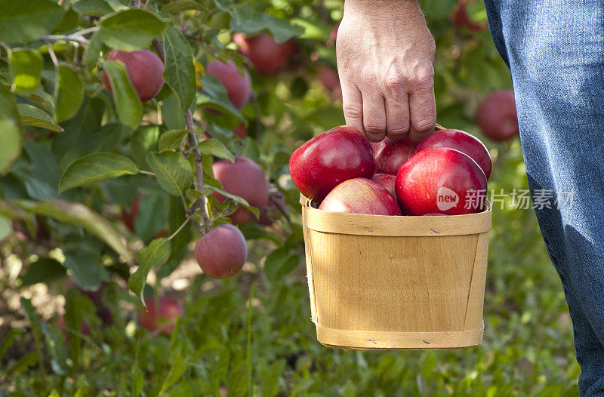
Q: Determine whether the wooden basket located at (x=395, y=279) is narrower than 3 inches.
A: No.
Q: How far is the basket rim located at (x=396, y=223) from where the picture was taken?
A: About 37 inches.
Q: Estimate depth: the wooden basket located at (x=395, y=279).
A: About 38 inches.
